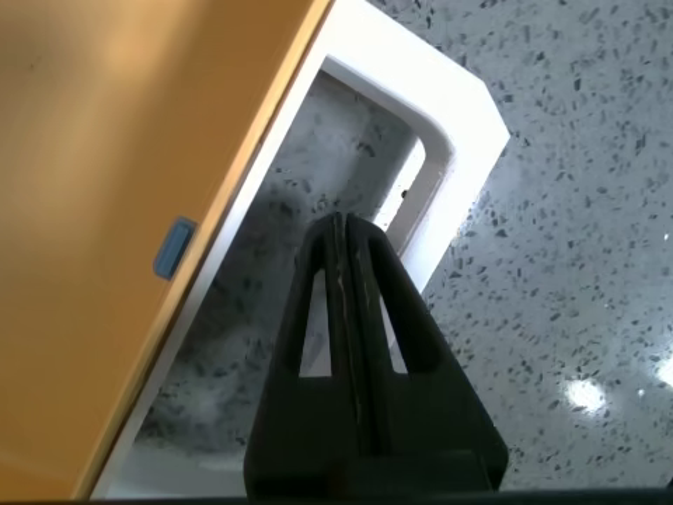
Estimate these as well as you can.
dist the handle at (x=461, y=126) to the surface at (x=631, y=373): 13.0cm
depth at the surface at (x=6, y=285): 13.4cm
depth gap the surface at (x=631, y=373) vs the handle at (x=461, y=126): 5.0cm
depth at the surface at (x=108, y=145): 13.0cm
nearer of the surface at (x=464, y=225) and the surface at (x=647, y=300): the surface at (x=464, y=225)
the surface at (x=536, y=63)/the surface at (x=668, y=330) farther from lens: the surface at (x=668, y=330)
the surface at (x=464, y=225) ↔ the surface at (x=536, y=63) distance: 5.6cm
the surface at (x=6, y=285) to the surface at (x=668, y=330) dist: 24.3cm
